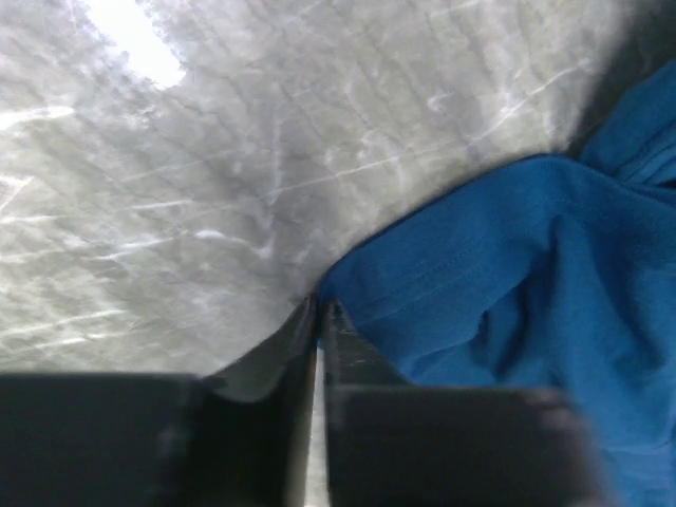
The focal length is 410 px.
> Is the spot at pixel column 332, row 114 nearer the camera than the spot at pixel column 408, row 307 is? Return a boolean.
true
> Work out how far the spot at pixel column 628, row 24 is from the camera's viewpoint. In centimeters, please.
11.6
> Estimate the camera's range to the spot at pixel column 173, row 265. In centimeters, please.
13.3
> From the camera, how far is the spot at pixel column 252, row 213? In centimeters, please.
12.8
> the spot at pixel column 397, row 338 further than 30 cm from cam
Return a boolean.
false
